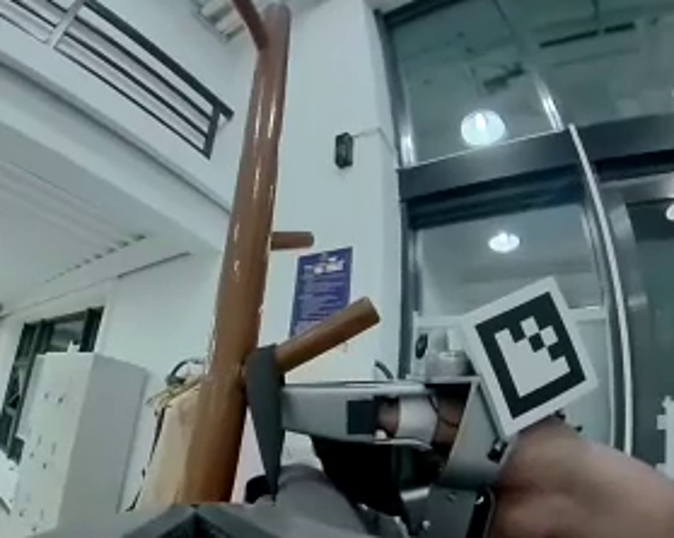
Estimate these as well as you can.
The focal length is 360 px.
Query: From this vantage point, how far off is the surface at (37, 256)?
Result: Measured from the camera, the surface at (37, 256) is 2.91 metres away.
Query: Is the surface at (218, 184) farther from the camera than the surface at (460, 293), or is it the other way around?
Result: Of the surface at (218, 184) and the surface at (460, 293), the one with the larger depth is the surface at (218, 184).
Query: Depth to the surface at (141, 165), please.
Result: The range from the camera to the surface at (141, 165) is 1.81 metres.
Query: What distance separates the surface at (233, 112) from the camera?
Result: From the viewpoint of this photo, the surface at (233, 112) is 2.88 metres away.
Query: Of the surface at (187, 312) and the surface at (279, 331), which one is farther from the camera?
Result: Of the surface at (279, 331) and the surface at (187, 312), the one farther from the camera is the surface at (187, 312).
